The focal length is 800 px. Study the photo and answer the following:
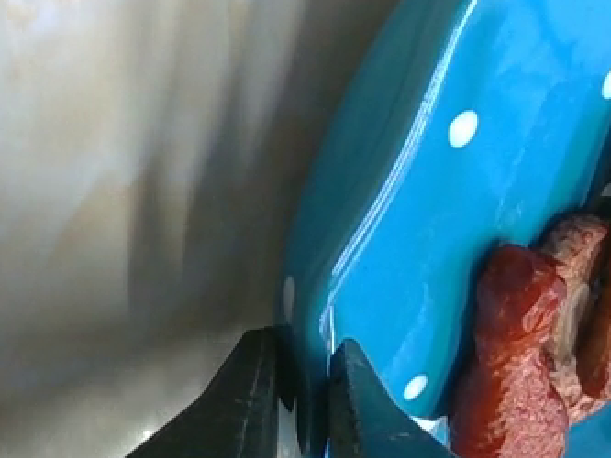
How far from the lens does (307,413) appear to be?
134mm

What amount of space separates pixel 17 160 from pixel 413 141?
56mm

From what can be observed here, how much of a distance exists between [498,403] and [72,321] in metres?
0.101

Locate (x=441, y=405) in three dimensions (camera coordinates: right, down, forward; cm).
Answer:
(3.2, 4.2, 18.5)

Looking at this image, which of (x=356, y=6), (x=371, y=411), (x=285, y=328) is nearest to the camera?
(x=371, y=411)

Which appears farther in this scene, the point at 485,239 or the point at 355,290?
the point at 485,239

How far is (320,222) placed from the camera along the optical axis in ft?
0.407

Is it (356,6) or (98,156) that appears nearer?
(98,156)

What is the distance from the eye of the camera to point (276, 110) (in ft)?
0.465

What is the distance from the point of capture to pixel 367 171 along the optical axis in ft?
0.394

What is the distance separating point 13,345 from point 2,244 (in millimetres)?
16

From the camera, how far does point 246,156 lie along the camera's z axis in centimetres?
14.0

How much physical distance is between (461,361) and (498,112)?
0.196 ft

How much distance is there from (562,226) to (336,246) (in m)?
0.080

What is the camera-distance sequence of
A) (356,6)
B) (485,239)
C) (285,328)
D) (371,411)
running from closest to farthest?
(371,411), (285,328), (356,6), (485,239)

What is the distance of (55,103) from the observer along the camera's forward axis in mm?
104

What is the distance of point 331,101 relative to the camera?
0.510 ft

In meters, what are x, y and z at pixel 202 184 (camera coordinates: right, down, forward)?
(-0.017, -0.007, 0.133)

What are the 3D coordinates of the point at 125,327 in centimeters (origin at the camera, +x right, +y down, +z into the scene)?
(-2.9, 1.6, 12.9)

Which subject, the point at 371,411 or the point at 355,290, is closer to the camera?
the point at 371,411

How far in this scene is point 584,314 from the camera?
0.184 metres

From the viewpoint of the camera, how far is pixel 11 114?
9.9 centimetres
